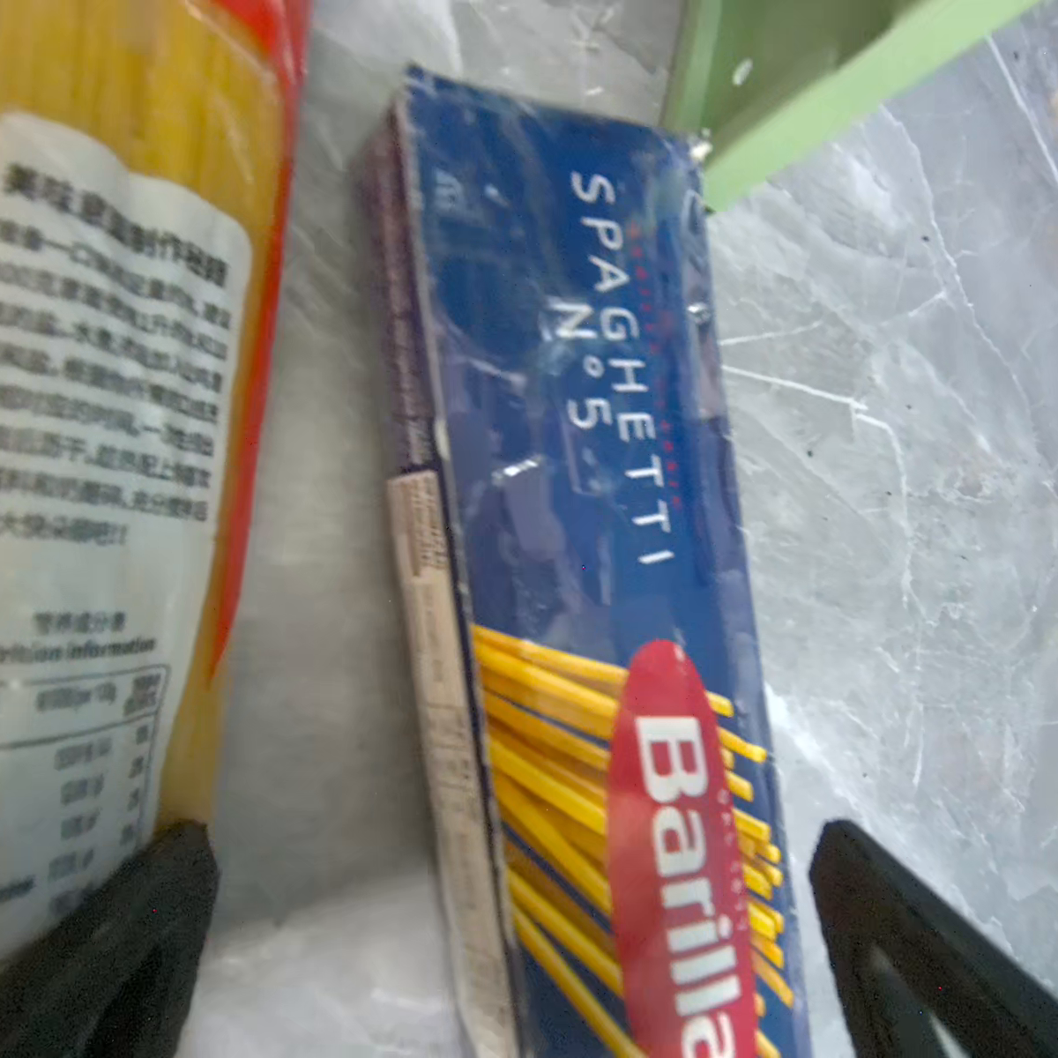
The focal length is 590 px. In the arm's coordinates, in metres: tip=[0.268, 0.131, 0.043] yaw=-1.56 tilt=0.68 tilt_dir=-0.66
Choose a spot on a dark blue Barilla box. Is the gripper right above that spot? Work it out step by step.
Dark blue Barilla box: at (573, 413)
Where the gripper would land: (508, 846)
Gap right in the picture: about 0.011 m
Gap up in the picture: about 0.066 m
Picture right, in the arm's axes = (cos(yaw), sin(yaw)) = (cos(-1.56), sin(-1.56)) = (0.011, -1.000)
Picture up, in the arm's axes = (-sin(yaw), cos(yaw)) = (1.000, 0.011)
Move = gap right * picture right + gap up * picture up = 0.011 * (0.011, -1.000) + 0.066 * (1.000, 0.011) = (0.066, -0.010) m
New position = tip + move = (0.268, 0.131) + (0.066, -0.010) = (0.334, 0.121) m
Distance to move = sqrt(0.066^2 + (-0.010)^2) = 0.067 m
Lined up (within 0.02 m)? 0.067 >= 0.02, so no
